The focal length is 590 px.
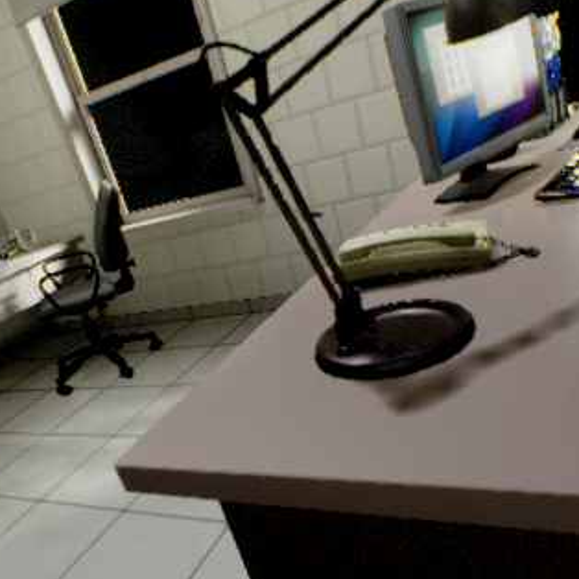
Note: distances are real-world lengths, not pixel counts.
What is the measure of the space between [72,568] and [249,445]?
1631mm

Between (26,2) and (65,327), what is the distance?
231 cm

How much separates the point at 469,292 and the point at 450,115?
593mm

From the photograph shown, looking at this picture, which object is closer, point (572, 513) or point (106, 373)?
point (572, 513)

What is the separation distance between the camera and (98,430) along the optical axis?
2909mm

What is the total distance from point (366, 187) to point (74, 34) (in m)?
2.18

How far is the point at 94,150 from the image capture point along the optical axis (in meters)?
4.23

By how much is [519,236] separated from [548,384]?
1.75ft

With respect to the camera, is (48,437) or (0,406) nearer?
(48,437)

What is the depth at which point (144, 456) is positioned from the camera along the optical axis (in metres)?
0.68

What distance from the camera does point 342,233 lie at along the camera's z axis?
357 centimetres

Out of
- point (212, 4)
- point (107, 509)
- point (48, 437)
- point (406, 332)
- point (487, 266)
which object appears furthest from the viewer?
point (212, 4)

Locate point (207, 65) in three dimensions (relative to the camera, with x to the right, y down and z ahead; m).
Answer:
(-0.48, -1.26, 3.69)

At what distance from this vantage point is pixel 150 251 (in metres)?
4.24

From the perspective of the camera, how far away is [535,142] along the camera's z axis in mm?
1897

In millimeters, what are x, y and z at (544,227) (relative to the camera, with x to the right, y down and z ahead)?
(450, -98, 1094)

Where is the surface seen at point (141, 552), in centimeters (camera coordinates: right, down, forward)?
(-51, 90, 188)

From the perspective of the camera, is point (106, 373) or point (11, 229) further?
point (11, 229)

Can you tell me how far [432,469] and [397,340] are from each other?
0.29 m

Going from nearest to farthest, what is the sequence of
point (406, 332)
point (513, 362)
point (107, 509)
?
point (513, 362) → point (406, 332) → point (107, 509)

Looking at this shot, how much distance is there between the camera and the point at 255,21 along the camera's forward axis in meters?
3.35

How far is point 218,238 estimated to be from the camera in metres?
3.95

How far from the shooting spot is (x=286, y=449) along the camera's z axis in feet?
2.02
